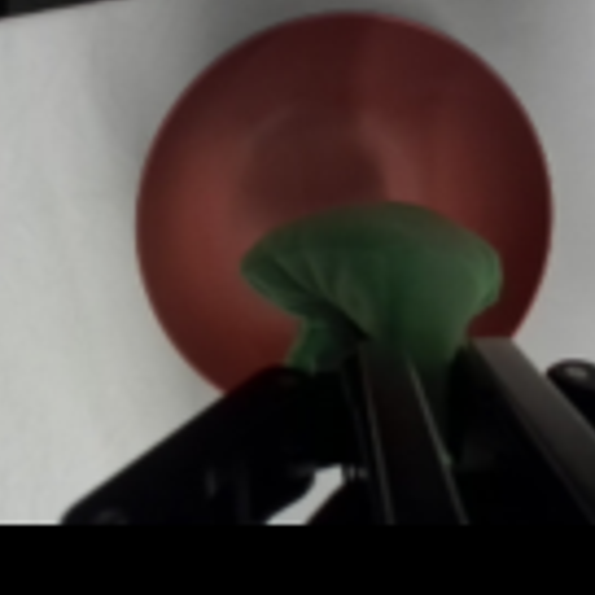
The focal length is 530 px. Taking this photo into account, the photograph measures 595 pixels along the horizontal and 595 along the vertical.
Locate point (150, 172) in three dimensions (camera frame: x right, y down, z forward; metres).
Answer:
(-0.059, -0.051, 0.210)

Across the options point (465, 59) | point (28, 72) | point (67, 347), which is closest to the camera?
point (465, 59)

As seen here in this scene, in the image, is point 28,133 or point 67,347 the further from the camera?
point 67,347

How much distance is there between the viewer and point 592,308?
0.306 metres

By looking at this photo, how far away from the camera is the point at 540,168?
223mm

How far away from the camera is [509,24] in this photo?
0.258m

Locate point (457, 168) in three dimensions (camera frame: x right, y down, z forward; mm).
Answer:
(78, -63, 255)

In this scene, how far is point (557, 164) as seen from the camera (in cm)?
28.0

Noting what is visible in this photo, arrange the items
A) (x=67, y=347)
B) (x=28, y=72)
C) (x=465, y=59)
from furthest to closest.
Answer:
(x=67, y=347) > (x=28, y=72) > (x=465, y=59)

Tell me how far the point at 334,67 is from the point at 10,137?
0.163 m

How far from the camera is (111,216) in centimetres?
27.0

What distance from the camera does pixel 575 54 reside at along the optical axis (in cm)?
26.4

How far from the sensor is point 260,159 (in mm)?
262

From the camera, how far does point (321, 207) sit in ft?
0.889

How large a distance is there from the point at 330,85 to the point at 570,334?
0.198m

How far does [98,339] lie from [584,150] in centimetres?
28.0

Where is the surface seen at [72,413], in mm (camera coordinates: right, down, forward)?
(-126, 64, 299)

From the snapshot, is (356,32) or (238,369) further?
(238,369)

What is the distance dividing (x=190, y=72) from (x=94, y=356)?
0.523ft

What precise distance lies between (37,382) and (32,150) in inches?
4.94

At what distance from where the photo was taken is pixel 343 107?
257mm

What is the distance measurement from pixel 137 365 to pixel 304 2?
0.208m

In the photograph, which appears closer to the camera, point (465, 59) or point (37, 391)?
point (465, 59)
